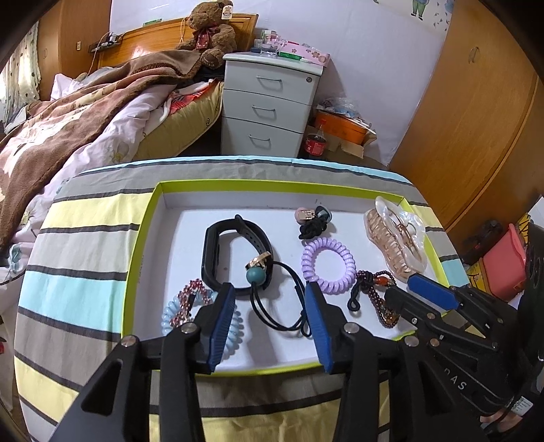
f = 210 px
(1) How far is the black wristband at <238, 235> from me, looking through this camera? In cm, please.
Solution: roughly 18.5 centimeters
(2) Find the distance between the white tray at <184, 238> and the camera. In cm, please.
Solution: roughly 17.4 centimeters
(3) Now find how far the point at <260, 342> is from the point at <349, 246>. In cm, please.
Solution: roughly 12.6 centimeters
